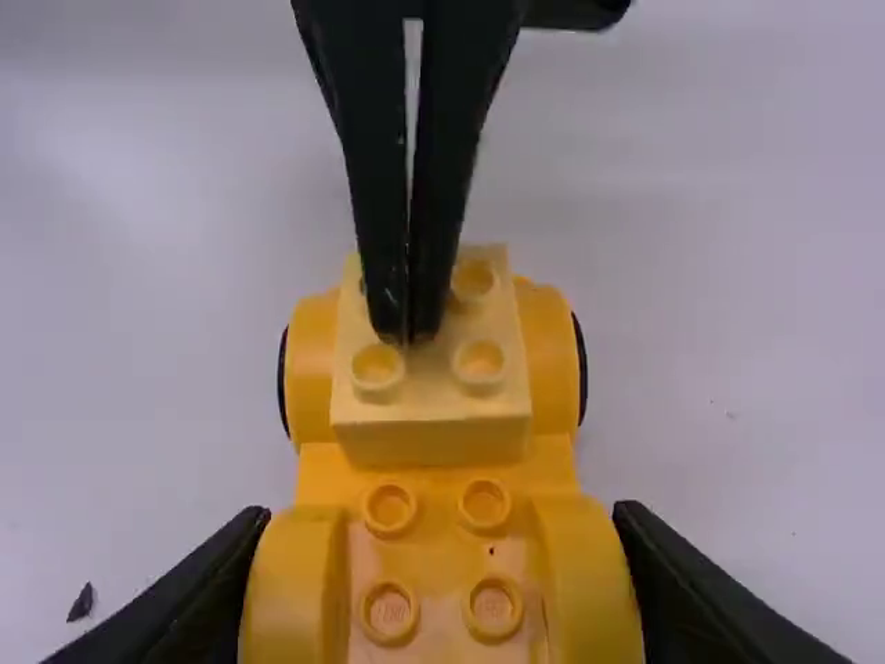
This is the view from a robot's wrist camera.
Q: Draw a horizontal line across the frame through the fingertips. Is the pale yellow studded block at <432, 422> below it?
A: no
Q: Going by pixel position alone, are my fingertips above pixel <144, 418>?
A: no
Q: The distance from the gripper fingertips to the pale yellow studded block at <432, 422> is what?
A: ~2.3 cm
